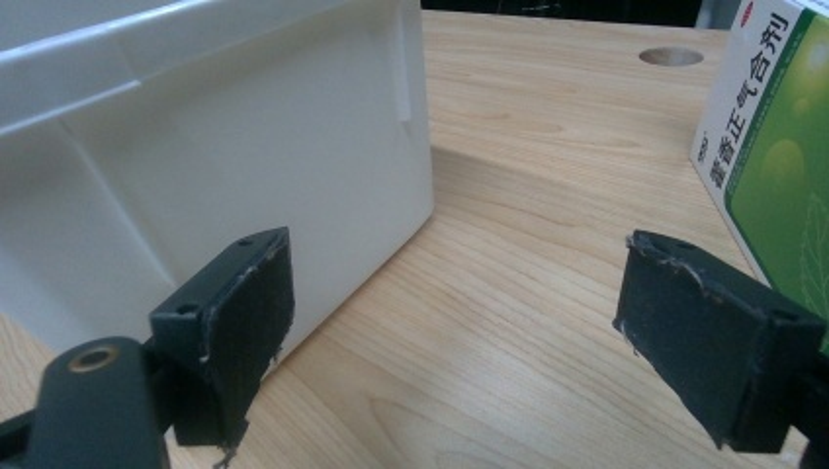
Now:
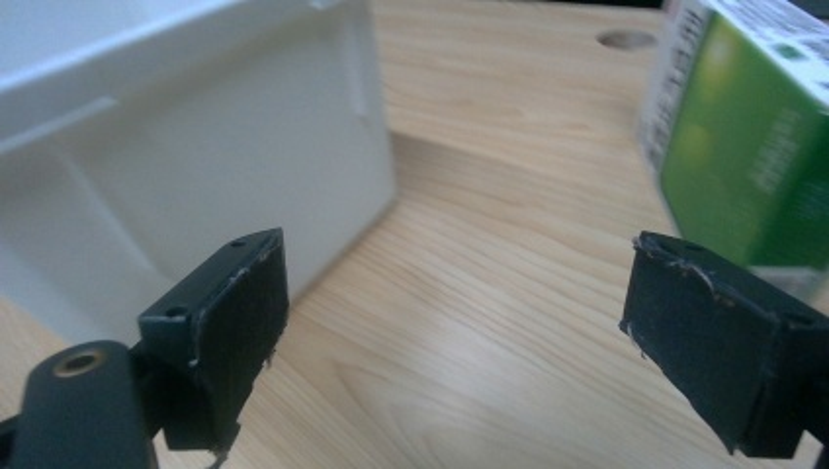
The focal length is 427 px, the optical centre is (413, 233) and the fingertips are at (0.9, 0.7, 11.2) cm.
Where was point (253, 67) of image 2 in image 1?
[293, 59]
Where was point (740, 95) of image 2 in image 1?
out of view
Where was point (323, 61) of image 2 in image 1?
[367, 59]
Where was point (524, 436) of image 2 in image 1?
out of view
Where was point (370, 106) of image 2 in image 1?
[414, 110]
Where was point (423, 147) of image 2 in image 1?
[460, 162]
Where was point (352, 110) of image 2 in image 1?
[395, 114]
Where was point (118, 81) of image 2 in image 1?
[144, 61]
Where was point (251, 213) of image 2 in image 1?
[274, 221]
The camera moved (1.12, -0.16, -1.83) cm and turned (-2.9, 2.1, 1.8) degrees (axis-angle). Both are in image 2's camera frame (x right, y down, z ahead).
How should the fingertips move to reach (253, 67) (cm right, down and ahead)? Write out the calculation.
Match in image 1: (293, 59)
Lens distortion: small
Without the rotation = (293, 59) rotated by (2.9, -2.1, -1.8) degrees = (267, 35)
Parallax in y = 35 − 67 = -32 px
Pixels from centre = 35 − 233 = -198 px
Depth = (focal length × move down − pixels from centre × move ahead) / parallax = (427 × (-0.16) − (-198) × (-1.83)) / (-32) = (-68.32 − 362.34) / (-32) = -430.66 / (-32) = 13.5 cm
Right of the camera = (x − centre x) × depth / focal length = (253 − 413) × 13.5 / 427 = -5.1 cm
Down from the camera = (y − centre y) × depth / focal length = (67 − 233) × 13.5 / 427 = -5.2 cm
From the fingertips = (right, down, depth) − fingertips = (-5.1, -5.2, 13.5) − (0.9, 0.7, 11.2) = (-6.0, -5.9, 2.3) cm
Between the fingers? no
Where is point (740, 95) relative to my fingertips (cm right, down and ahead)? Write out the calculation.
Match in image 1: out of view, so can't triangulate
Estimated depth ≈ 14.7 cm
Right of the camera ≈ 11.4 cm
Down from the camera ≈ -4.8 cm
From the fingertips = (right, down, depth) − fingertips = (11.4, -4.8, 14.7) − (0.9, 0.7, 11.2) = (10.5, -5.5, 3.5) cm
Between the fingers? no
